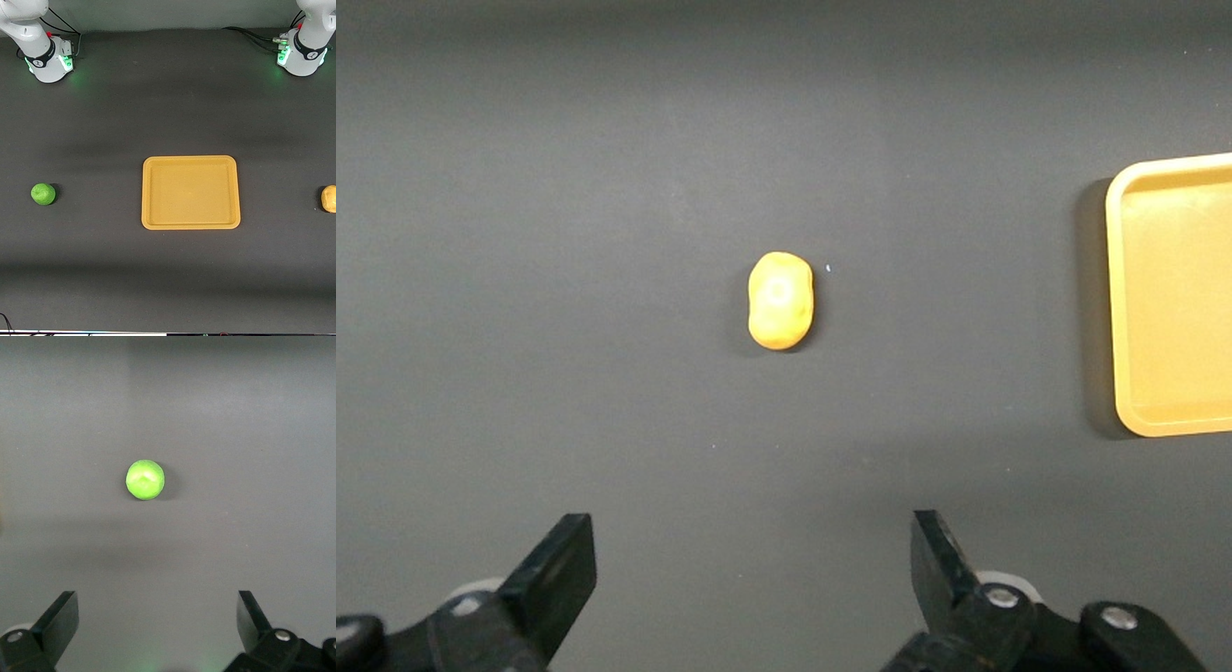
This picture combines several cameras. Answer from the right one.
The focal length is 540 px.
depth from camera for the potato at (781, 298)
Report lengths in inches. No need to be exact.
20 in
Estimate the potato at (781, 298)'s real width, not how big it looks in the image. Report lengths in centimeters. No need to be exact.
6 cm
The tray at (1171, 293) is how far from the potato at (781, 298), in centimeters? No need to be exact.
39 cm
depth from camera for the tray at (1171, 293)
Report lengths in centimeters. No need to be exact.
54 cm
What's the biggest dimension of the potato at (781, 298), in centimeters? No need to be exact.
9 cm
